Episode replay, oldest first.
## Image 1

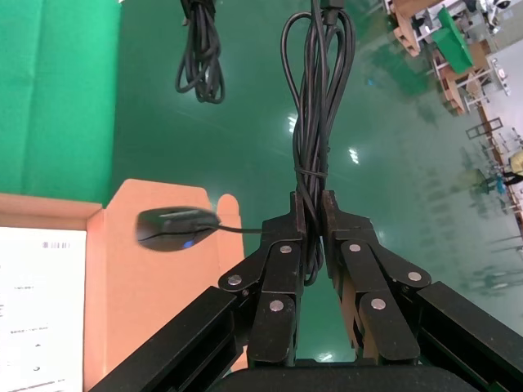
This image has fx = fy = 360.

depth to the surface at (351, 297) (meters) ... 0.095
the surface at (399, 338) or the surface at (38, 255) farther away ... surface at (38, 255)
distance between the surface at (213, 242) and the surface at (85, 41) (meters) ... 0.402
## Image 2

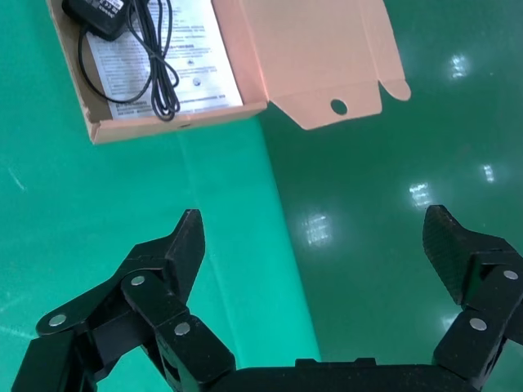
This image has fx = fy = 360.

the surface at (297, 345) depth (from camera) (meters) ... 0.442
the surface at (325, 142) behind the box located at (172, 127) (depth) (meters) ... 0.121
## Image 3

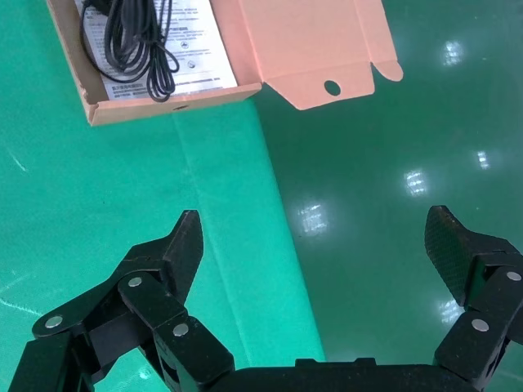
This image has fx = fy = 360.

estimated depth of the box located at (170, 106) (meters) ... 0.389
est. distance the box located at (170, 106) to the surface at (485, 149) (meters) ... 0.603
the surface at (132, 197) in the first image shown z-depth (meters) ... 0.507
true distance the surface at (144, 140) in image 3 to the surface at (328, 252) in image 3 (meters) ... 0.281
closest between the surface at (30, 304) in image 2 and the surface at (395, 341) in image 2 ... surface at (30, 304) in image 2
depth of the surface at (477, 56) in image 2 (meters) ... 0.657
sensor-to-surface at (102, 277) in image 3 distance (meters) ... 0.355
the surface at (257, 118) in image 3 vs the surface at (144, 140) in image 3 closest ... surface at (144, 140) in image 3
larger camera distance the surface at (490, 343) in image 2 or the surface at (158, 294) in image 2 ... surface at (158, 294) in image 2
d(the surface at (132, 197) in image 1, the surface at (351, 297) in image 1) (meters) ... 0.460
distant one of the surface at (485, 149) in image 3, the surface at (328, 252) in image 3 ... surface at (485, 149) in image 3
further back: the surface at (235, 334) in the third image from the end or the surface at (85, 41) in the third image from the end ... surface at (85, 41) in the third image from the end
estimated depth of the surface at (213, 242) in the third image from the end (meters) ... 0.580
